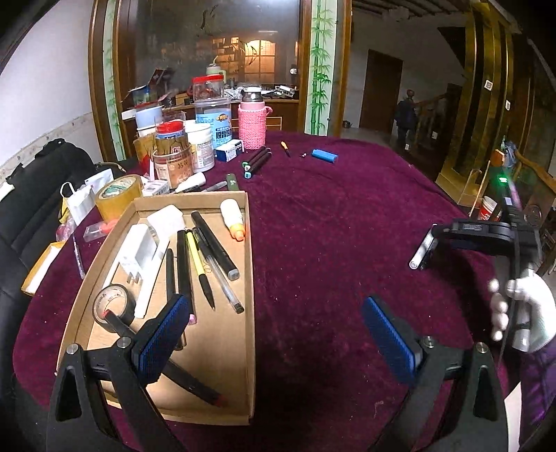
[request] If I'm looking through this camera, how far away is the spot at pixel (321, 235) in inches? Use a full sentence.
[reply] Looking through the camera, the spot at pixel (321, 235) is about 12.4 inches away.
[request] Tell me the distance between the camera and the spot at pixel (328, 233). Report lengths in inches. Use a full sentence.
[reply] In camera coordinates, the spot at pixel (328, 233) has a depth of 12.6 inches.
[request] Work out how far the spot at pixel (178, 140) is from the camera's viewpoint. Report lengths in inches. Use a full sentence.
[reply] In camera coordinates, the spot at pixel (178, 140) has a depth of 13.7 inches.
